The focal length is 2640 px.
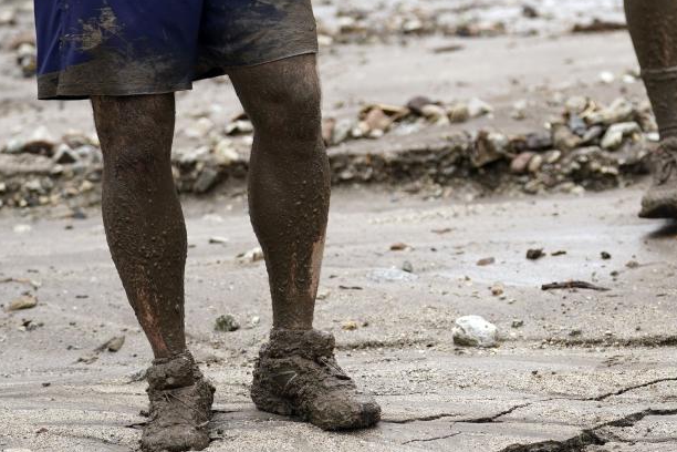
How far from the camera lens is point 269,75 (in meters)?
5.22

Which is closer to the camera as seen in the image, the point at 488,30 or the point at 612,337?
the point at 612,337

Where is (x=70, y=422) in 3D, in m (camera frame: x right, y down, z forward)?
(-0.60, 0.44, 5.90)

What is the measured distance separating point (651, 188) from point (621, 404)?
7.14 ft

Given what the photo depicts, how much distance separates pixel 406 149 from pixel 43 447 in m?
4.56

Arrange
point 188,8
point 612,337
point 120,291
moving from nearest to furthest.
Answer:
point 188,8 → point 612,337 → point 120,291

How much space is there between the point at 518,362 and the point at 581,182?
3.23m

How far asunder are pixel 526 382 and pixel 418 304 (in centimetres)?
119

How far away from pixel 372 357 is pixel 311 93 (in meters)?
1.52

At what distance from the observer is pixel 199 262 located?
838 centimetres

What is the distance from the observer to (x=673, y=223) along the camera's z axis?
820 centimetres

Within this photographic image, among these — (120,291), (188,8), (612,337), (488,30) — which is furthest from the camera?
(488,30)

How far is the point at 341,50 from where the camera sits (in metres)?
13.3

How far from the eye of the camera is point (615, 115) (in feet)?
32.5

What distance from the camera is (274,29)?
5.22 m

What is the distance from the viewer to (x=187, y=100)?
11.9 metres

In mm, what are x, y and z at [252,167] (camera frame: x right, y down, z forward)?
(-179, -121, 5505)

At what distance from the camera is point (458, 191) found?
975cm

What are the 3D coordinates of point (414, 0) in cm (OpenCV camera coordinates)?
(46, -136, 1585)

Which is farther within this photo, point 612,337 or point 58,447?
point 612,337

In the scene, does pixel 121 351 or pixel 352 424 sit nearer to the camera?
pixel 352 424

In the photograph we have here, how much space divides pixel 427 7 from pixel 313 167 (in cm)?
993

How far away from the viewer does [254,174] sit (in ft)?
18.0
